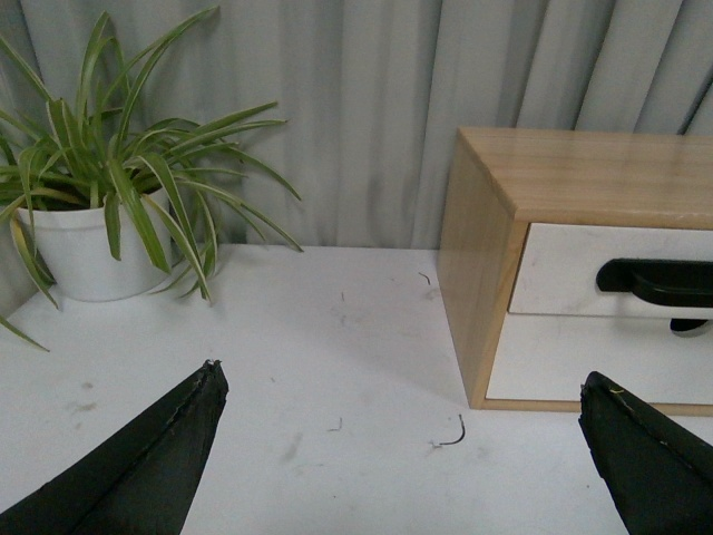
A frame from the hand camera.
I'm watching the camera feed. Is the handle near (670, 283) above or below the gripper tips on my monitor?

The handle near (670, 283) appears above the gripper tips in the frame.

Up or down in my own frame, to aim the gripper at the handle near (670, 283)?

Shift down.

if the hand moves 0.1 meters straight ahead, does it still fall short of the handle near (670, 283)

Yes

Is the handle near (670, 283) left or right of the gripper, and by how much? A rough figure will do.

About 0.23 meters to the right, I think.

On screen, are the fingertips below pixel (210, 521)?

No.

